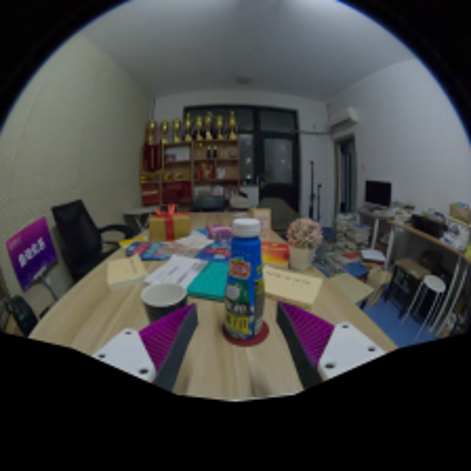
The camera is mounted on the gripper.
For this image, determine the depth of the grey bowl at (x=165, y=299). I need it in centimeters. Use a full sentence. In this image, the depth of the grey bowl at (x=165, y=299) is roughly 30.5 centimeters.
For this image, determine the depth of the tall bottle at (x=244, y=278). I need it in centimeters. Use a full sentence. In this image, the depth of the tall bottle at (x=244, y=278) is roughly 26.8 centimeters.
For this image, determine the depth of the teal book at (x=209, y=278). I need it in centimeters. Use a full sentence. In this image, the depth of the teal book at (x=209, y=278) is roughly 50.3 centimeters.
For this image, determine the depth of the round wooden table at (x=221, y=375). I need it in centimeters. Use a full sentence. In this image, the depth of the round wooden table at (x=221, y=375) is roughly 22.0 centimeters.
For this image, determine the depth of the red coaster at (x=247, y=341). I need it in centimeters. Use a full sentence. In this image, the depth of the red coaster at (x=247, y=341) is roughly 29.2 centimeters.
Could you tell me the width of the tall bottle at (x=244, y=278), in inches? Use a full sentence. The tall bottle at (x=244, y=278) measures 2.0 inches across.
